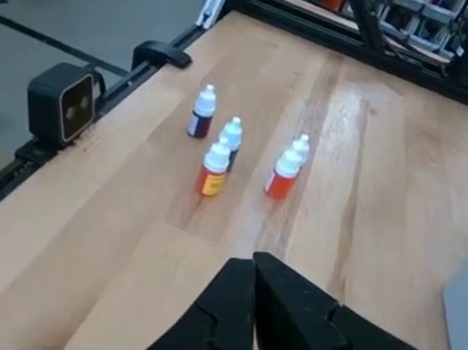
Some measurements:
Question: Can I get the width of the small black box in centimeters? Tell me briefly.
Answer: Probably around 5.0 cm.

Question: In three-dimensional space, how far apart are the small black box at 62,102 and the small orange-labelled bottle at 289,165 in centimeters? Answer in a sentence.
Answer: They're about 17.1 cm apart.

